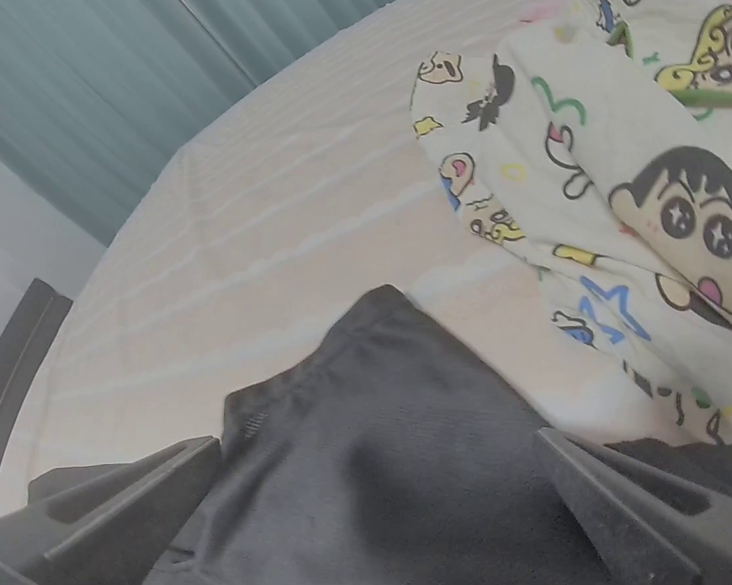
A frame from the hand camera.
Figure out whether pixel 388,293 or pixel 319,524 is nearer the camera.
Should be pixel 319,524.
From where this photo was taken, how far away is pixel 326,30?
Around 1117 millimeters.
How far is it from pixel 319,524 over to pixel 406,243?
I get 149 millimeters.
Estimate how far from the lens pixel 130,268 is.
Pixel 130,268 sits about 547 millimeters away.
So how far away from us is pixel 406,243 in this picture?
198 millimeters from the camera.
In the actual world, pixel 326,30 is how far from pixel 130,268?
About 1167 millimeters.
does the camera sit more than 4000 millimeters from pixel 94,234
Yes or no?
no
